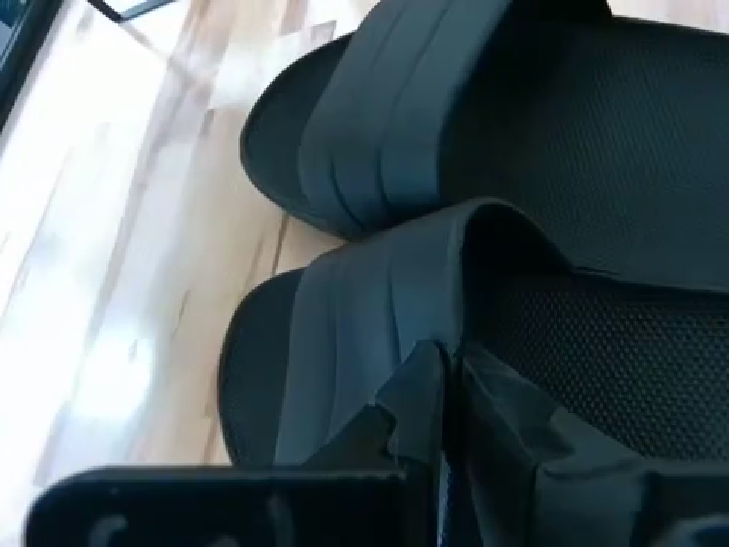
the surface at (x=593, y=283) vs the surface at (x=447, y=380), which is further away
=> the surface at (x=593, y=283)
Given the surface at (x=479, y=298) and the surface at (x=90, y=72), return the one farther from the camera.
=> the surface at (x=90, y=72)
Tell me the distance from the viewpoint to the surface at (x=453, y=257). In millimetres, please. Roughly is fine.
=> 111 millimeters
Say the depth of the surface at (x=340, y=169). In millimetres, please. Roughly is fine.
=> 175 millimeters
i need the depth for the surface at (x=579, y=151)
In millimetres, please. Roughly is fine.
=> 161 millimeters
